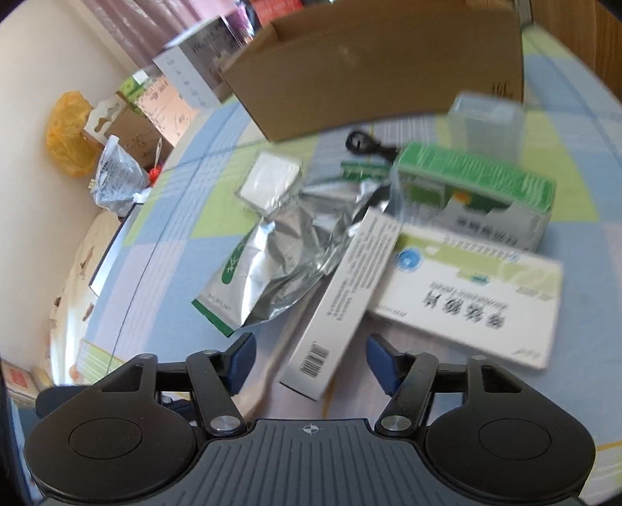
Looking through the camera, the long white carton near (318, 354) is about 0.163 meters away.
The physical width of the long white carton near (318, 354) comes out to 0.026 meters.
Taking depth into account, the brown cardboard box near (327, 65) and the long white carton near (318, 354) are 0.280 meters apart.
